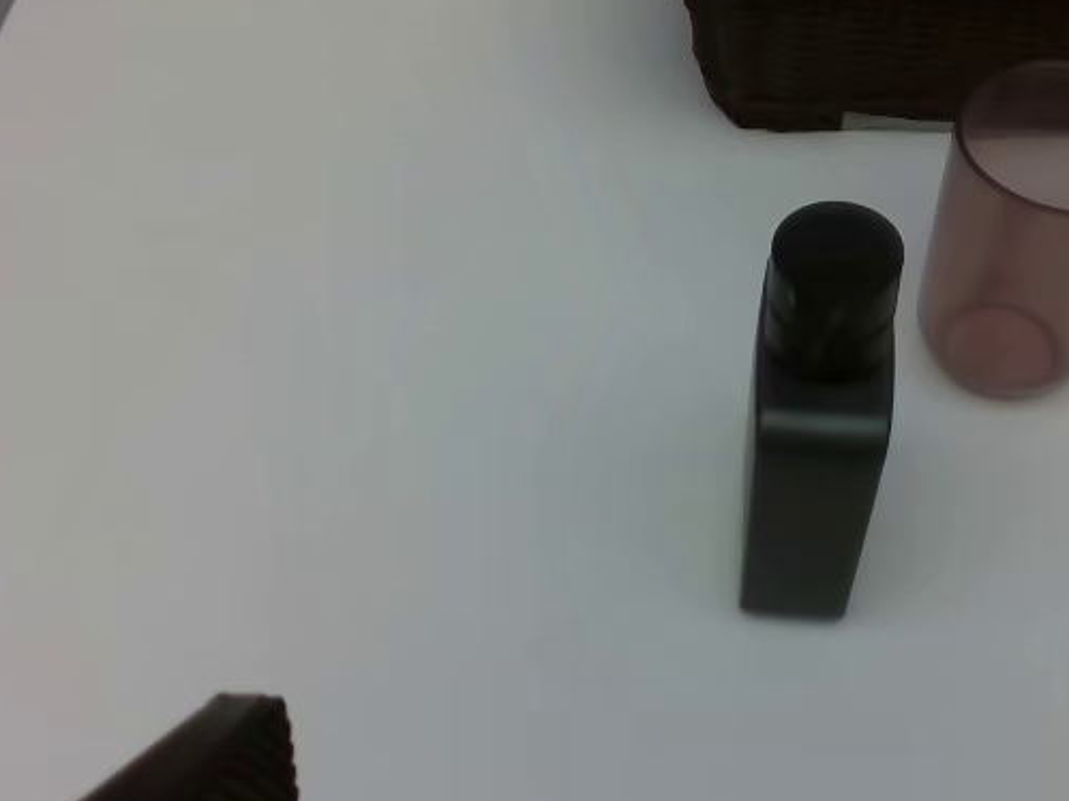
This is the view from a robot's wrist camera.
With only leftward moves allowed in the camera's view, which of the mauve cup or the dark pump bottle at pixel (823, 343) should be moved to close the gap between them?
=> the mauve cup
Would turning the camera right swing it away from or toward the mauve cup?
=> toward
